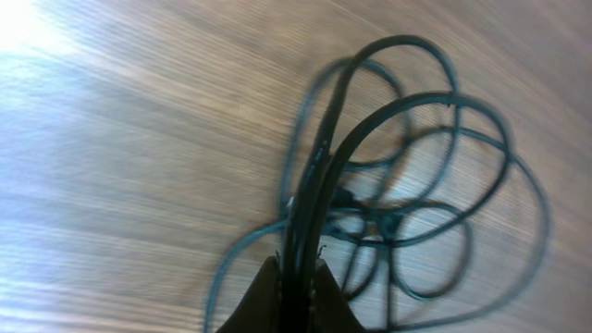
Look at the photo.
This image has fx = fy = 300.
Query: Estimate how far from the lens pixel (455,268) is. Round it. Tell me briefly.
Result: The image puts pixel (455,268) at a depth of 0.29m.
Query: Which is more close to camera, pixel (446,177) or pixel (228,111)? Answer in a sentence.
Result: Between pixel (446,177) and pixel (228,111), the one more in the foreground is pixel (228,111).
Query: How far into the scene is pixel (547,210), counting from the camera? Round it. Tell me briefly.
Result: The estimated depth of pixel (547,210) from the camera is 0.33m.
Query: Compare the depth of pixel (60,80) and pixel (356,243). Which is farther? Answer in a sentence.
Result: Of pixel (60,80) and pixel (356,243), the one with the larger depth is pixel (356,243).
